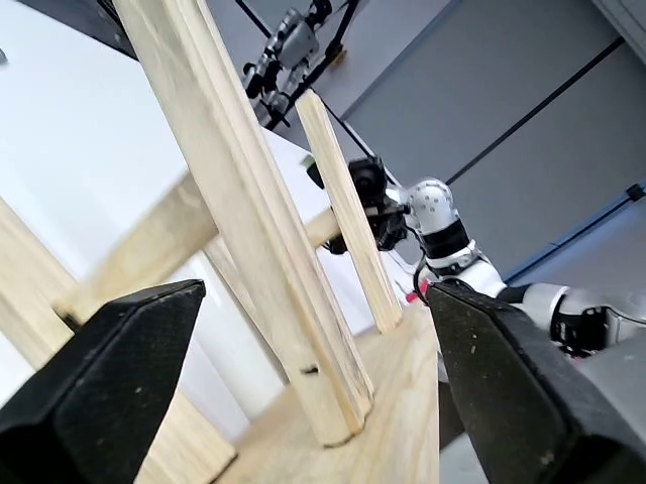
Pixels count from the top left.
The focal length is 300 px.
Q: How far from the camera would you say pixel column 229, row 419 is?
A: It's about 234 mm away.
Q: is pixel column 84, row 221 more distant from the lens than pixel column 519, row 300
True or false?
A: false
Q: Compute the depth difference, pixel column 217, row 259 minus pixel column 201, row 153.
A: 222 mm farther.
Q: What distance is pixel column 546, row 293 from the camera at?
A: Close to 374 mm.
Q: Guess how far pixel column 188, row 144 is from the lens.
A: The depth is 109 mm.
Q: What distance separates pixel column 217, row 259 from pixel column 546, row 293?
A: It comes to 391 mm.
